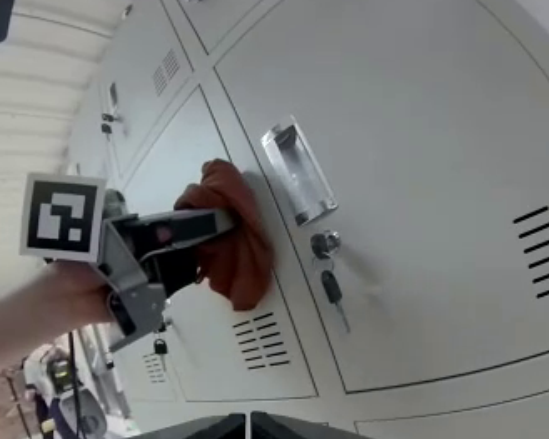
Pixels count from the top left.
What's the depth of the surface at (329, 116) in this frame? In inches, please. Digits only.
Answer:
9.3
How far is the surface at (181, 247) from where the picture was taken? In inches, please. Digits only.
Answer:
9.1
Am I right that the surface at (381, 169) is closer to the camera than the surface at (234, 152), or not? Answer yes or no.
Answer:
yes
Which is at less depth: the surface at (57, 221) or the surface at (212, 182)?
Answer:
surface at (57, 221)
